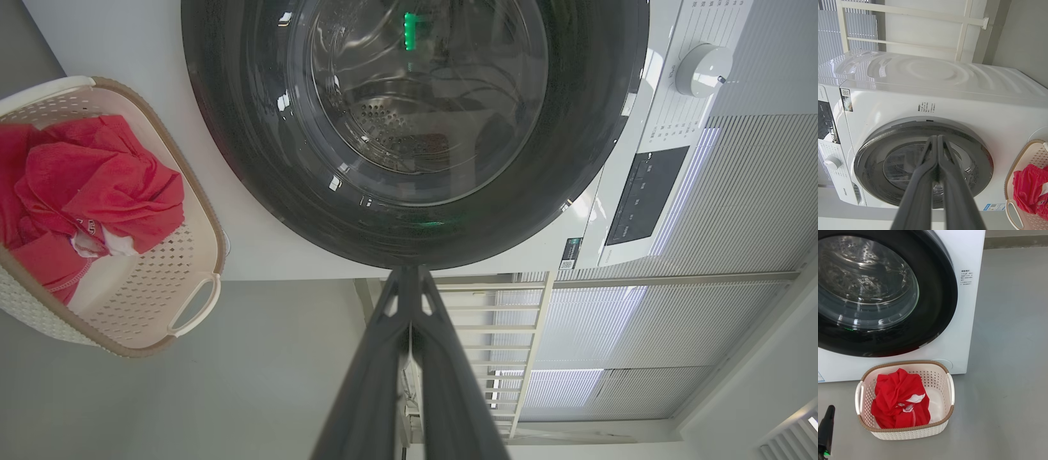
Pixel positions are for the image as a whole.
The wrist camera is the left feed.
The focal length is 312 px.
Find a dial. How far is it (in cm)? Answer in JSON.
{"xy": [702, 69], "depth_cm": 31.8}
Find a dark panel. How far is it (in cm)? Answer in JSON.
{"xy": [645, 195], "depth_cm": 41.8}
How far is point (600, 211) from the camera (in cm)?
43.1
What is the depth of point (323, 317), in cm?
115.6
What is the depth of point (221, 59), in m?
0.318
